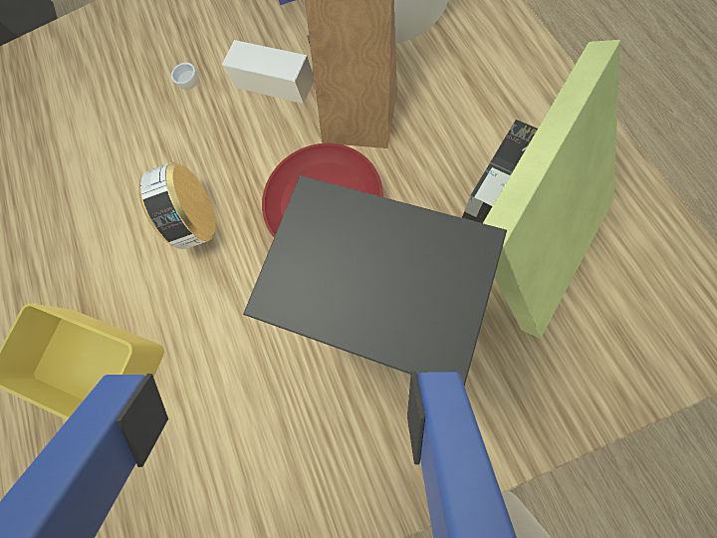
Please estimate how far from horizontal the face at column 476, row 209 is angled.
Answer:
90 deg
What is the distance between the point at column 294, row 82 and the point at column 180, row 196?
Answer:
0.181 meters
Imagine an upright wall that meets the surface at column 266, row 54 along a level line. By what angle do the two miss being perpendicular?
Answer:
0 deg
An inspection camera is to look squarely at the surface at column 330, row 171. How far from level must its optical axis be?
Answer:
90 deg
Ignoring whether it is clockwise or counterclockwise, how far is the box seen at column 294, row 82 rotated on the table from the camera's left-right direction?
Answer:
20 deg
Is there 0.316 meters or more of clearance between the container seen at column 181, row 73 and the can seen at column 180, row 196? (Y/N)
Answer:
N
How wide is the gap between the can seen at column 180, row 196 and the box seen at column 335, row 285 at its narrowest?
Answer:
0.146 meters
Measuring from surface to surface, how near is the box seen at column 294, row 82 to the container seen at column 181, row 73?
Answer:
0.052 meters
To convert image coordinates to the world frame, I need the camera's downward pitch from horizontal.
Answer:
74 deg
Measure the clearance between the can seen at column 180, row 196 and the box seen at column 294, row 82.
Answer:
0.135 meters
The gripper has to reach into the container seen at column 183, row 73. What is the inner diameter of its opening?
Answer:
0.027 meters
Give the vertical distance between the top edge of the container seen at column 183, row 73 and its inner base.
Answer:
0.010 meters
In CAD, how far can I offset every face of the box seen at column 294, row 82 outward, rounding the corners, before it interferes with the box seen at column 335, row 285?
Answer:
0.213 meters
